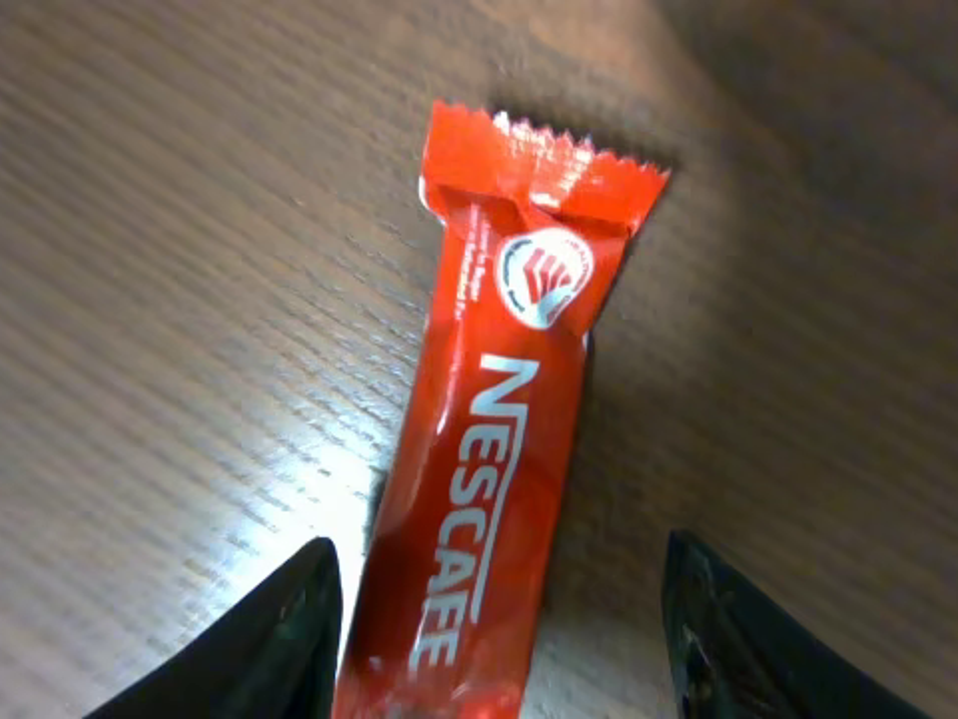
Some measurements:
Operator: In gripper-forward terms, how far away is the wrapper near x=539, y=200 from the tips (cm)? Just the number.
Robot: 2.0
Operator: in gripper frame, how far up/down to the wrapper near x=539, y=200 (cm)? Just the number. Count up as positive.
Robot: 5.3
